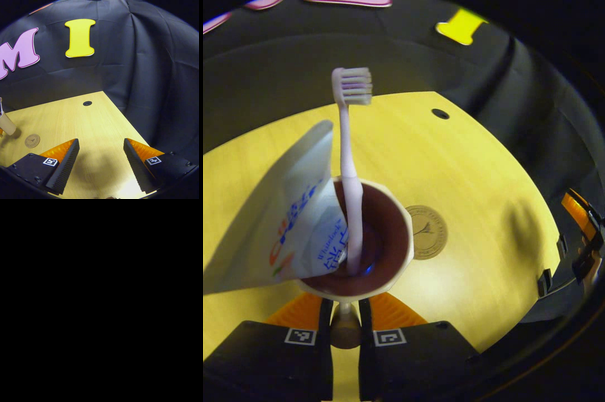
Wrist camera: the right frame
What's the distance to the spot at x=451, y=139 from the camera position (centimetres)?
40.4 centimetres

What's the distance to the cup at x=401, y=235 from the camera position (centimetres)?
10.1 centimetres

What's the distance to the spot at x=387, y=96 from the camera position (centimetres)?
42.7 centimetres

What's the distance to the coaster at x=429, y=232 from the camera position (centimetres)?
27.6 centimetres

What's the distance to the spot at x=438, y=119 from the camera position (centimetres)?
43.3 centimetres

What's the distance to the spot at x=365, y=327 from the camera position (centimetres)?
6.8 centimetres

